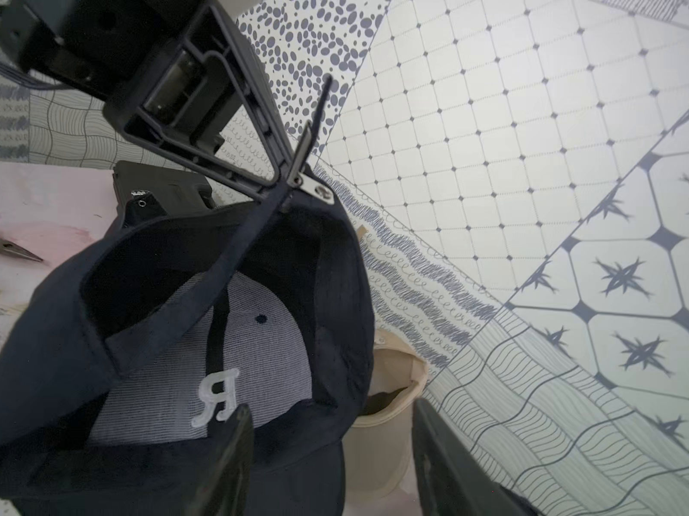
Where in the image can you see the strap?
(232,250)

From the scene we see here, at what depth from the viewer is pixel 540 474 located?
1.466 ft

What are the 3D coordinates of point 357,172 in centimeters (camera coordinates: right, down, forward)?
(2.3, -15.1, 54.6)

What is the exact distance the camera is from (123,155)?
686mm

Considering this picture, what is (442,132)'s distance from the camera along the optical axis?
1.500 ft

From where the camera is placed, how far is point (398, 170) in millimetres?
502

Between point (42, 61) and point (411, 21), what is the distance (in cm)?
51.3

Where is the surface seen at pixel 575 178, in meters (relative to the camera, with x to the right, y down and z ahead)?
(0.292, -0.095, 0.382)

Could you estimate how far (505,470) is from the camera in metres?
0.472

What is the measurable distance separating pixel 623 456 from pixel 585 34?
1.627ft

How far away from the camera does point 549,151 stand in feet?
1.286

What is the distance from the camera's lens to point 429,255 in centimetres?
49.0

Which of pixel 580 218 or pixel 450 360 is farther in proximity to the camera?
pixel 450 360

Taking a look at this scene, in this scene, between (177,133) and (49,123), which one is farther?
(49,123)

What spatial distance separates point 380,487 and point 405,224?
0.357 meters

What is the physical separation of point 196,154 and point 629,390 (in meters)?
0.532

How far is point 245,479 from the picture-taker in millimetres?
88

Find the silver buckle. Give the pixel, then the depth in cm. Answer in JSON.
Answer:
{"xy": [315, 188], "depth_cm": 11.8}

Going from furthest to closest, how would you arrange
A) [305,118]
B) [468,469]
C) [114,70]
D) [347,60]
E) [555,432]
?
[305,118]
[347,60]
[555,432]
[114,70]
[468,469]
